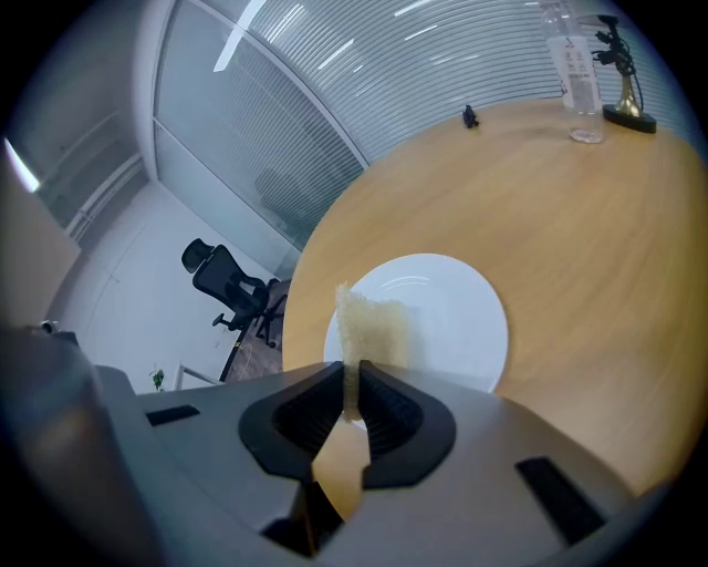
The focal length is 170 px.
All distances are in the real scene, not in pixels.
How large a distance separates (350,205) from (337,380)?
16.30 inches

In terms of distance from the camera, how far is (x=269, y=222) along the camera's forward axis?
1.436 metres

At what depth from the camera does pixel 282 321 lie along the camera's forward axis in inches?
69.58

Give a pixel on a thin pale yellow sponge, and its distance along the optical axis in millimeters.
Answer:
(371,327), 120 millimeters

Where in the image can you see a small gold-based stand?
(628, 104)

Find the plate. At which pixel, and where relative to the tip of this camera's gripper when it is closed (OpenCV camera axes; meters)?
(443, 315), offset (0.072, -0.028, 0.005)

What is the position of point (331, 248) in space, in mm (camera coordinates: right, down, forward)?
(-43, -62, 322)

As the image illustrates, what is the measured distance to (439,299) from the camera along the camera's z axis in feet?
0.390

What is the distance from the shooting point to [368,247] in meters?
0.240

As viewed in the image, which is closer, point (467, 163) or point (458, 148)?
point (467, 163)

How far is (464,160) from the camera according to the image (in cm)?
22.2

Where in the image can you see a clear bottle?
(574,64)

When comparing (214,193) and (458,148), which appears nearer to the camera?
(458,148)

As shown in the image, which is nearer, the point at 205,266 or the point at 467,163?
the point at 467,163

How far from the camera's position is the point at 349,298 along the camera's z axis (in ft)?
0.387

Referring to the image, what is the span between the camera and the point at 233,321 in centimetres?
149.2

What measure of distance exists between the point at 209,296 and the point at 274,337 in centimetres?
123.0

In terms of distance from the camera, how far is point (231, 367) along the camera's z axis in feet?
6.325

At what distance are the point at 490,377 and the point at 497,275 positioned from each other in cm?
7.5

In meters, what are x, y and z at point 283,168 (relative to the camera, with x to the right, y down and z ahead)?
(-0.448, -0.717, 0.917)

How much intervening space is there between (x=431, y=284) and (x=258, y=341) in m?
2.241
